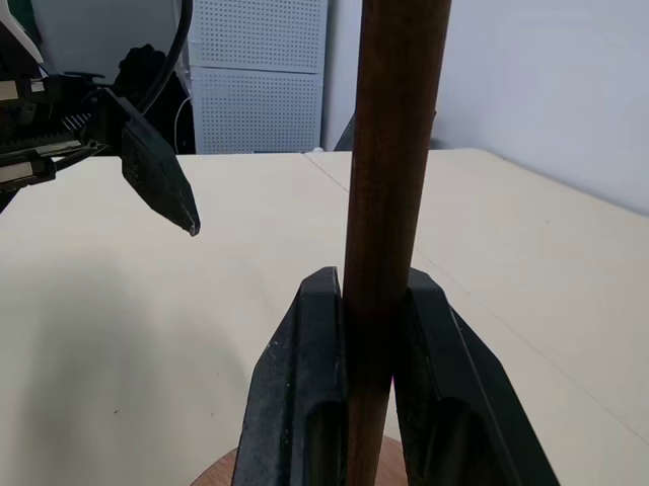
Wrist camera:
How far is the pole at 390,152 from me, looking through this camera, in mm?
64
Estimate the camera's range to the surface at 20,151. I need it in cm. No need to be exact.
14
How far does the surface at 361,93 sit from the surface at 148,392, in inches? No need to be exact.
8
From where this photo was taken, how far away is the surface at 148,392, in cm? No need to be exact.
20
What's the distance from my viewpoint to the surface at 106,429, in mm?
180
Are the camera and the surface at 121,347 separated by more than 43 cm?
No
